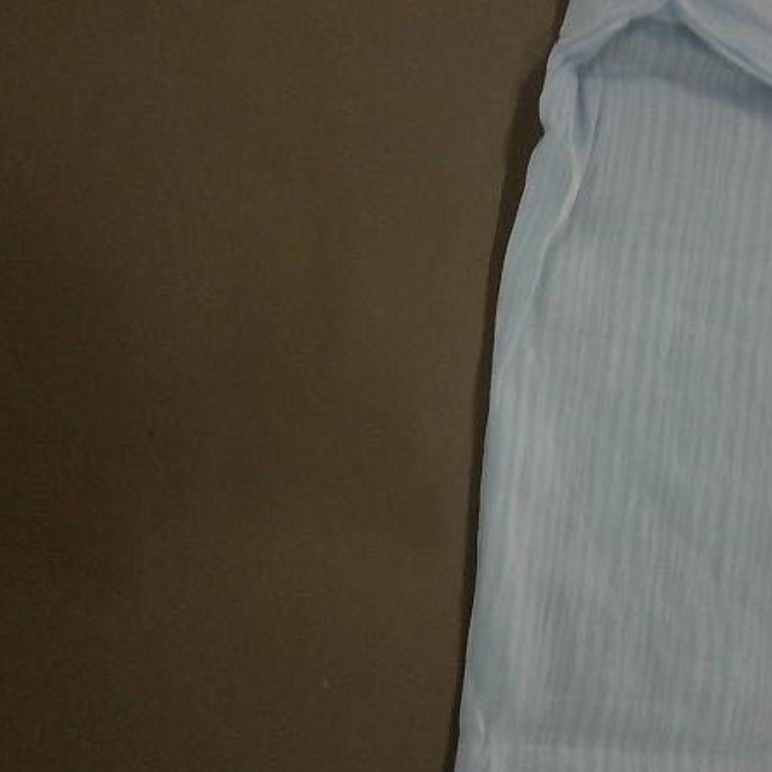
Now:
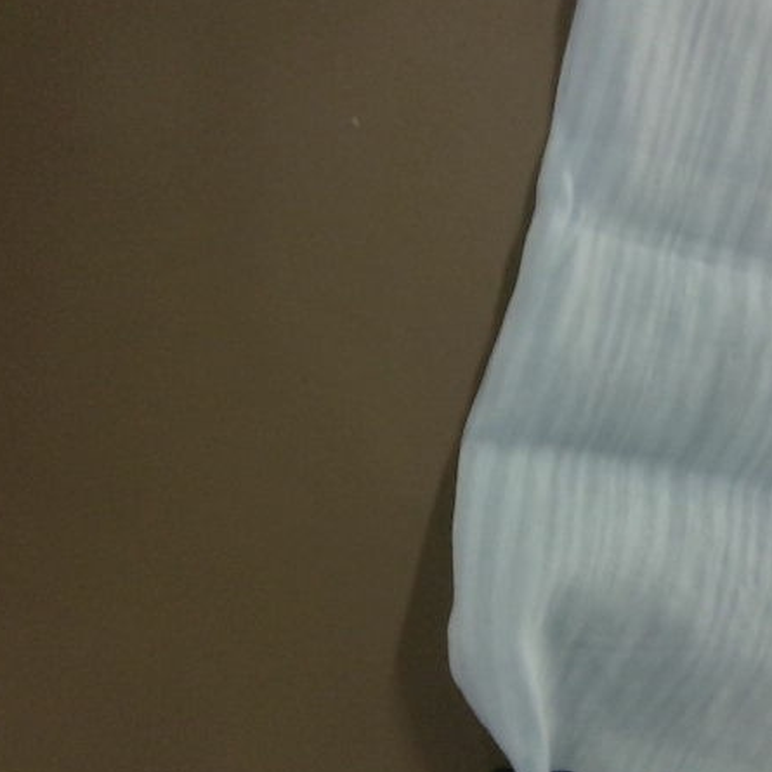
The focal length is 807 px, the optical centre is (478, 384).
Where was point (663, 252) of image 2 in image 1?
[541, 746]
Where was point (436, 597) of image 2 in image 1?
out of view
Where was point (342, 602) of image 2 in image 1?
out of view
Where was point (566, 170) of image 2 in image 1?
[477, 707]
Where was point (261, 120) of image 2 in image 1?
[274, 705]
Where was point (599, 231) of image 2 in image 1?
[502, 742]
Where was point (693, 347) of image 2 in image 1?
out of view
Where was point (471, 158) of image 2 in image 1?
[415, 707]
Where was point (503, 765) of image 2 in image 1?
out of view
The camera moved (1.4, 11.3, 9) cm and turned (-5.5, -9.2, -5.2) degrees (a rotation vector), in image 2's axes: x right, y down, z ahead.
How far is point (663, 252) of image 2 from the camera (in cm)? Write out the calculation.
Same point in image 1: (541, 746)
Lens distortion: small
Without the rotation = (541, 746) rotated by (5.5, 9.2, 5.2) degrees = (640, 673)
Shift in y = 673 - 252 = 421 px
Pixels from centre = 673 - 384 = 289 px
Depth = (focal length · move down - pixels from centre · move ahead) / shift = (807 · 11.3 - 289 · 9) / 421 = (9119.1 - 2601) / 421 = 6518.1 / 421 = 15.5 cm
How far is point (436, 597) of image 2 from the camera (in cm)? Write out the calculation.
Same point in image 1: out of view, so can't triangulate
Depth by eye ≈ 15.5 cm
